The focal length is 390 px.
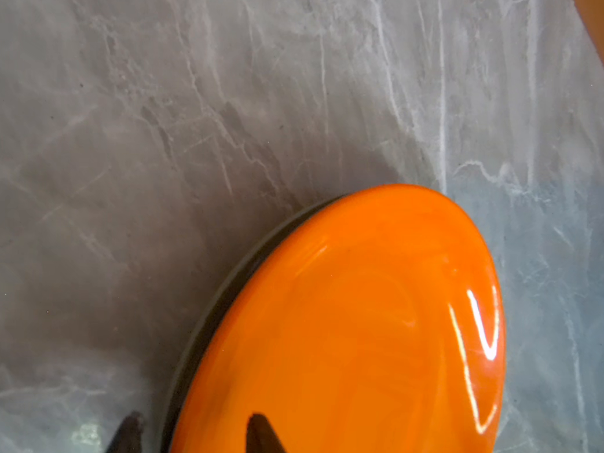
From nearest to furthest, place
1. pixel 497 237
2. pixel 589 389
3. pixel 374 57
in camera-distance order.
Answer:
pixel 374 57, pixel 497 237, pixel 589 389

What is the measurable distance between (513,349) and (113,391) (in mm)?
215

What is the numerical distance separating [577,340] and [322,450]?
0.708 feet

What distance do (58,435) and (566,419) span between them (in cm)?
30.0

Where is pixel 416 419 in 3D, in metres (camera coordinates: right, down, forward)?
(0.041, 0.070, 0.171)

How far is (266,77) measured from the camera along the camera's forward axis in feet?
0.430

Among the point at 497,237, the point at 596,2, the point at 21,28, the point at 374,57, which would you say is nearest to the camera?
the point at 21,28

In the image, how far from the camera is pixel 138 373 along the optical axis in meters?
0.110

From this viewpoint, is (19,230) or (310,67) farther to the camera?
(310,67)

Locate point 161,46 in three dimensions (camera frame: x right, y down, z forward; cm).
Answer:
(-4.1, -5.0, 10.7)

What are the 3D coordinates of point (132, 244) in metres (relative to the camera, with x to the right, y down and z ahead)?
(-0.049, 0.005, 0.105)

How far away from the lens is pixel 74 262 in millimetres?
95

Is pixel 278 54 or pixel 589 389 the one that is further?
pixel 589 389

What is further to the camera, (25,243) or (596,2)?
(596,2)

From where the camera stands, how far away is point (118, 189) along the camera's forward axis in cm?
10.2

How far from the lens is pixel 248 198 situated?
130mm

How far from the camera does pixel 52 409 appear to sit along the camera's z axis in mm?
95

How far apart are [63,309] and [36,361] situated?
15mm

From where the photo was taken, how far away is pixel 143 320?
11.0 centimetres

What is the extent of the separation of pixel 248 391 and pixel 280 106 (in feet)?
0.287

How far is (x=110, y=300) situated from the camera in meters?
0.103

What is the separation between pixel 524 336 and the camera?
254mm

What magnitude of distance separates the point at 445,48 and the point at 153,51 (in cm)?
13.5
